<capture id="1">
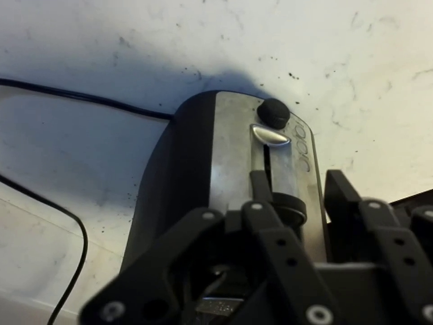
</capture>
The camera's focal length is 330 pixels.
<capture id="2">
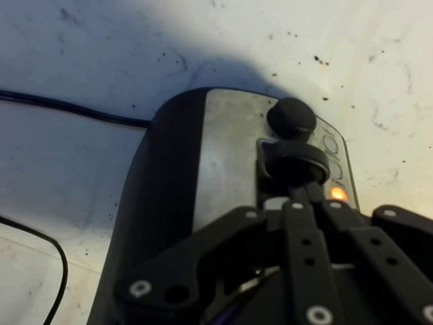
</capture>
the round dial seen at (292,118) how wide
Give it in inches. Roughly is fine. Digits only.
1
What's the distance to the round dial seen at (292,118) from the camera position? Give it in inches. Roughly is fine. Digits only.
7
